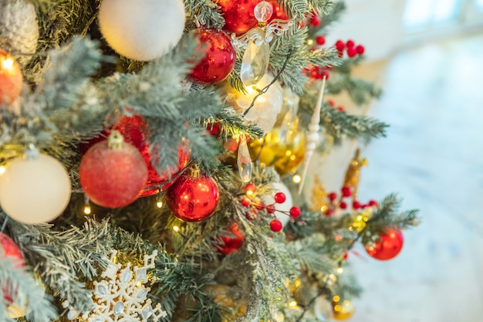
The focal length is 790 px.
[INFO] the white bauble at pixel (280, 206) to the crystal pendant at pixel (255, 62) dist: 24cm
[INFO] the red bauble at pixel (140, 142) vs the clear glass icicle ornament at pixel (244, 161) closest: The red bauble
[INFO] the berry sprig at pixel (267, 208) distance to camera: 99cm
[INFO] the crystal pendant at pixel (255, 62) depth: 88cm
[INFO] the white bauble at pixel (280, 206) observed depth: 104cm
